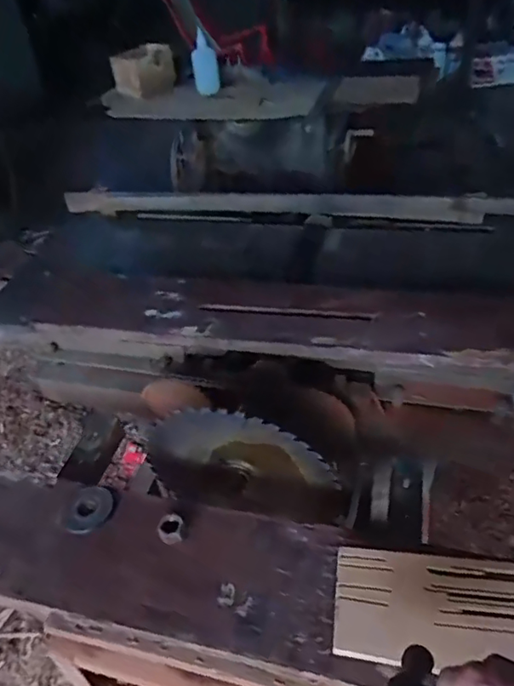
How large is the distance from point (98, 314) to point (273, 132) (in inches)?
39.39

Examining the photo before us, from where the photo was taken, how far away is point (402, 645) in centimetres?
59.7

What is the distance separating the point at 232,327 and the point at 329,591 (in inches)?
20.89

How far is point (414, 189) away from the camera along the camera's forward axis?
8.272 feet

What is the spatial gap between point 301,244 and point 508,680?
1218 millimetres

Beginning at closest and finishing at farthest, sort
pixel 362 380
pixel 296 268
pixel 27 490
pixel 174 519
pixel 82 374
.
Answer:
pixel 174 519 < pixel 27 490 < pixel 362 380 < pixel 82 374 < pixel 296 268

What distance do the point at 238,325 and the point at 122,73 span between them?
3.996 feet

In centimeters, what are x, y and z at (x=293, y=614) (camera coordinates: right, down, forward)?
(4.4, 32.7, 65.1)

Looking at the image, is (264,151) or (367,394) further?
(264,151)

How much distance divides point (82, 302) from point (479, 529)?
1260 mm

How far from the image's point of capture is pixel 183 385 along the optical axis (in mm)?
1011

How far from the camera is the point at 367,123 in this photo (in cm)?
199.1

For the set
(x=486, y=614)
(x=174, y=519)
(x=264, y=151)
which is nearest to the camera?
(x=486, y=614)

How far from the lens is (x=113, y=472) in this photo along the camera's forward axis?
1.912 m

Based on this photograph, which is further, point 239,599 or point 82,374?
point 82,374

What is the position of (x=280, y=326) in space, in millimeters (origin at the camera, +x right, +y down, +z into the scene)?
(45, -32, 1031)

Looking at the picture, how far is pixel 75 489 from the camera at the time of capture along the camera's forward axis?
822 millimetres

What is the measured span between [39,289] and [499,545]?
1430 mm

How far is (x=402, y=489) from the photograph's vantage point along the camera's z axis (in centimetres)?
80.0

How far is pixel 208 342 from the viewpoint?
3.487 feet

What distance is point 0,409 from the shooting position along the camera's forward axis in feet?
7.102

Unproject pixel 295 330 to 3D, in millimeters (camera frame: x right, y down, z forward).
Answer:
(73, -23, 1016)

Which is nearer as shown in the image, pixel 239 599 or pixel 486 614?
pixel 486 614
